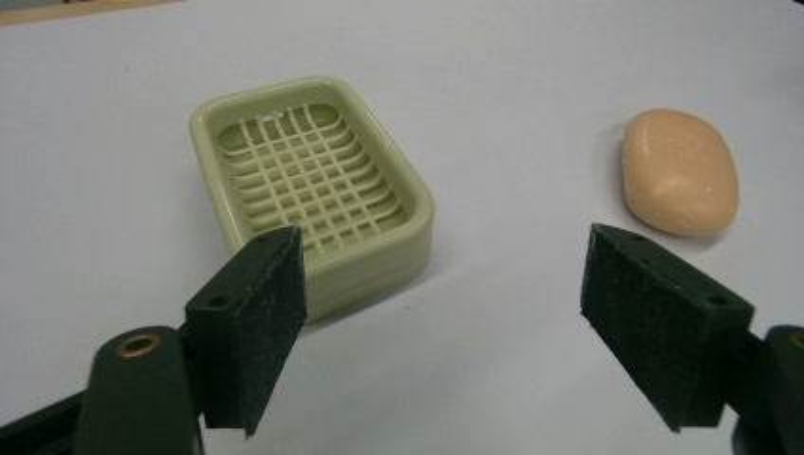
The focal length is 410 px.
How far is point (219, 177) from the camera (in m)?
0.178
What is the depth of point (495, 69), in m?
0.302
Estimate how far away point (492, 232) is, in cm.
20.8
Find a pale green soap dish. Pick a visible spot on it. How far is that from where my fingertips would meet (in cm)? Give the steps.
Where the fingertips would meet: pixel (437, 255), depth: about 11.4 cm
Pale green soap dish: pixel (306, 165), depth: about 21.0 cm
Forward = object depth - fingertip depth = 21.0 - 11.4 = 9.6 cm
Right of the fingertips: about -5.9 cm
Down from the fingertips: about -3.9 cm
Total distance = sqrt(forward^2 + right^2 + down^2) = sqrt(9.6^2 + (-5.9)^2 + (-3.9)^2) = 11.9 cm
